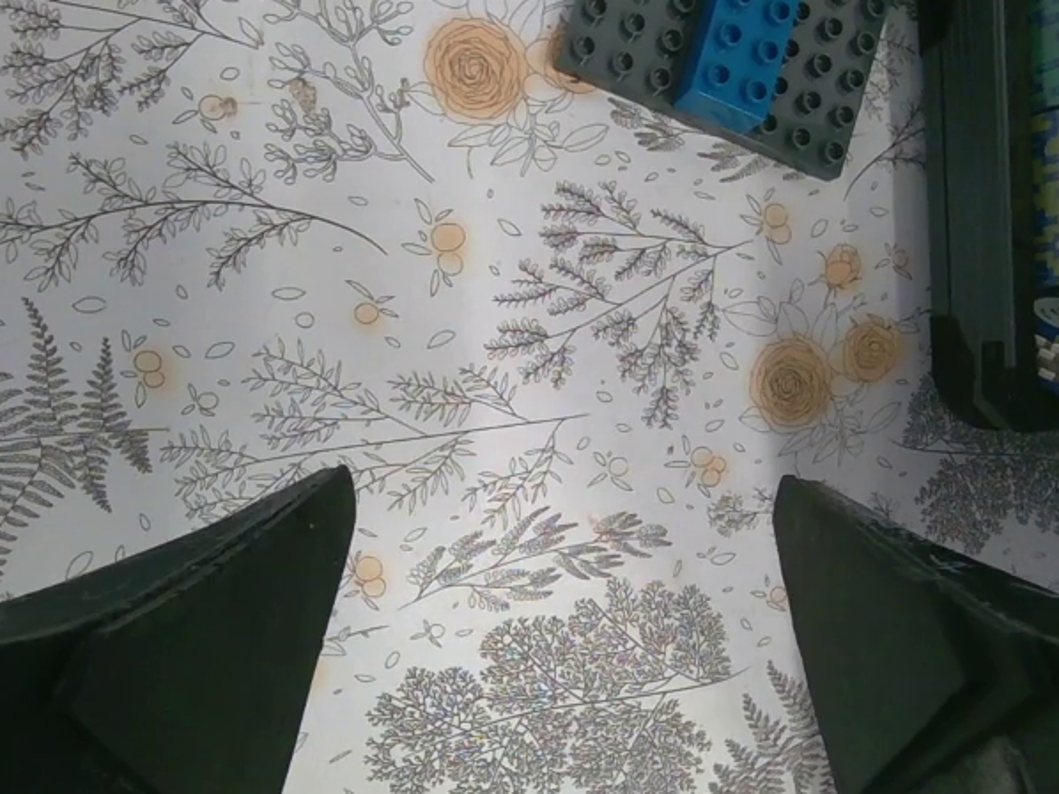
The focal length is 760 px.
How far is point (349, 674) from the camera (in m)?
0.29
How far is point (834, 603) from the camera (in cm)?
11.6
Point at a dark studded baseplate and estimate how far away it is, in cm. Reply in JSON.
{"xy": [631, 22], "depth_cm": 29.5}
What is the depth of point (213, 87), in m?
0.27
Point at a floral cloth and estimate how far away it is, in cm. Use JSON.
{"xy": [250, 238], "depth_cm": 27.6}
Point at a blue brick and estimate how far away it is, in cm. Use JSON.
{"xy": [735, 55], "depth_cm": 28.5}
